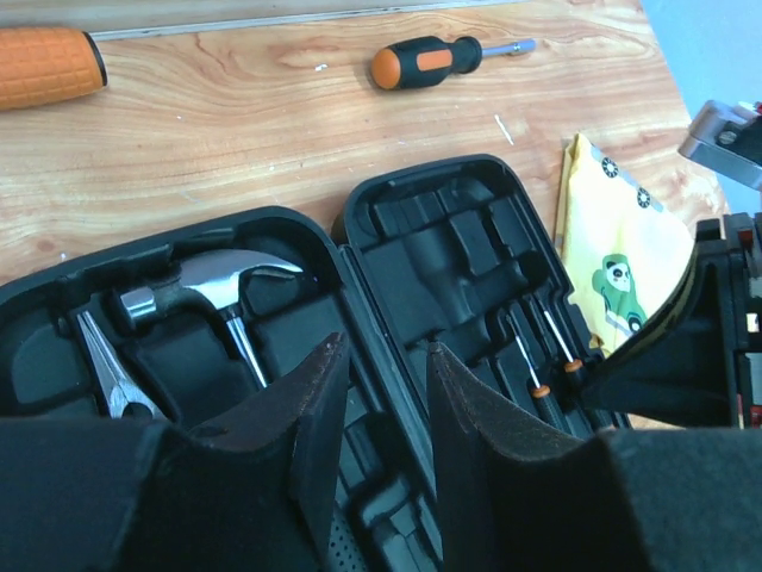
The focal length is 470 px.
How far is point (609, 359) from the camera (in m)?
0.285
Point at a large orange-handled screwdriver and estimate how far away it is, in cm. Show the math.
Location: (49, 64)
Opposite edges: (53, 28), (53, 101)
Size in the image = 101 - 28 = 73 px
Actual size ≈ 2.7 cm
Depth = focal length * actual size / size in the image = 470 * 2.7 / 73 = 17.4 cm
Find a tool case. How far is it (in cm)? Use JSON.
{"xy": [437, 253], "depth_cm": 27.4}
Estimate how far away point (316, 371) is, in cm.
10.9
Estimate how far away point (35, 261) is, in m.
0.179
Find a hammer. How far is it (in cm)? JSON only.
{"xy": [207, 279], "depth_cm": 19.0}
